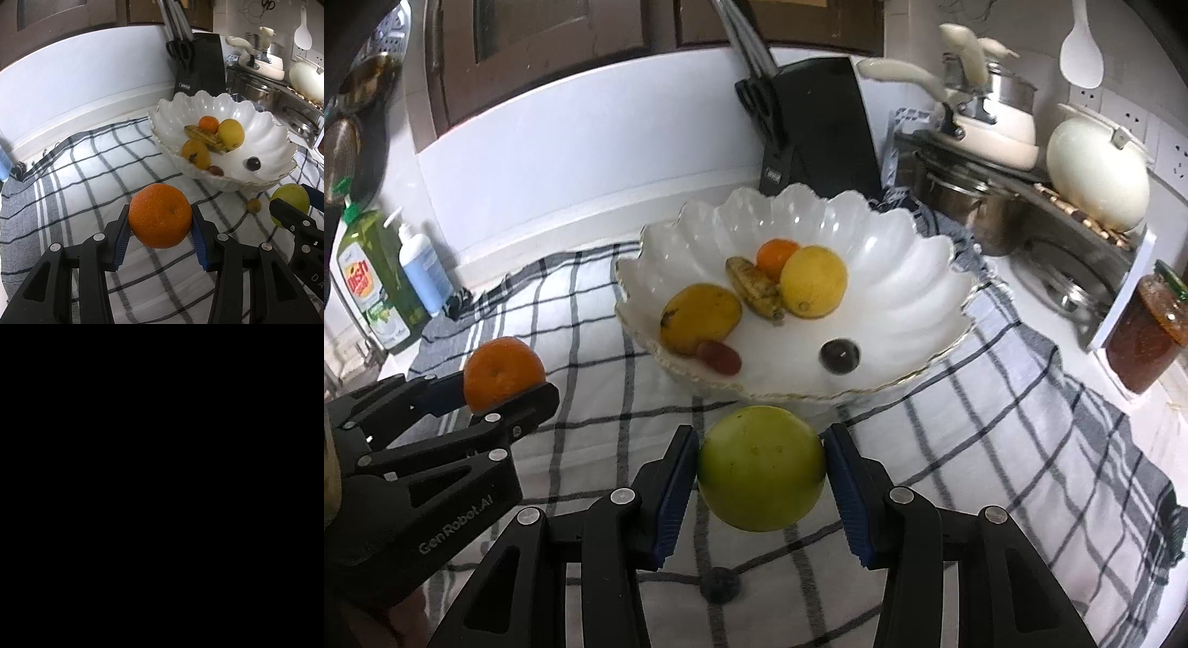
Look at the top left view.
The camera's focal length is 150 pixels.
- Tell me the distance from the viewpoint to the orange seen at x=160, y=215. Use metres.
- It's about 0.090 m away.
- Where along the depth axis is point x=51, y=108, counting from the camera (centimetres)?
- 29.2 cm or so.
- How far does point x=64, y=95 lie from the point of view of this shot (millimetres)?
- About 296 mm from the camera.
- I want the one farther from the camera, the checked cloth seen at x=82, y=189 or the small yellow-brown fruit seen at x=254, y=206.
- the checked cloth
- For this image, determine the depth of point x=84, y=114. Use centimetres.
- It's roughly 34.6 cm from the lens.
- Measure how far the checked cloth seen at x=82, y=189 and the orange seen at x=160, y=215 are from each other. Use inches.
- Best guess: 7.7 in.
